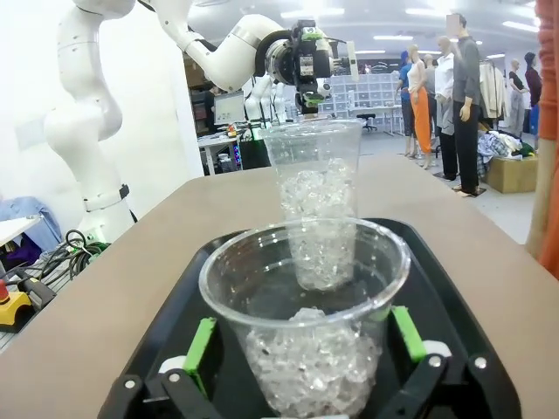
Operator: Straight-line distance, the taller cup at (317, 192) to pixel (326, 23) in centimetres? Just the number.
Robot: 556.9
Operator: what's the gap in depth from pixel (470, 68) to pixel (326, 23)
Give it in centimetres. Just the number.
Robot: 248.7
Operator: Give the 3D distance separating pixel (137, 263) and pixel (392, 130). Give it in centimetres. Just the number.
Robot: 583.4
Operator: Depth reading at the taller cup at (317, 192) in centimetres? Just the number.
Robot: 24.9
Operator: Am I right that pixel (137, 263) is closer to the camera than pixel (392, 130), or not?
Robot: yes
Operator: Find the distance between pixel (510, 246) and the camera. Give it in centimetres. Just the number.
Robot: 26.4
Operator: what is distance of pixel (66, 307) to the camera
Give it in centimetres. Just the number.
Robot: 30.8
